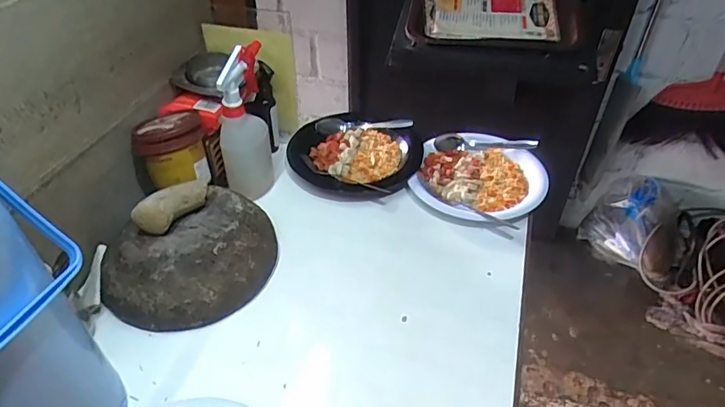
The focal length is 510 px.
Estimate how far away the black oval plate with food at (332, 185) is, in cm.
87.6
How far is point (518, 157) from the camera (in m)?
0.811
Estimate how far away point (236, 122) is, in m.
0.742
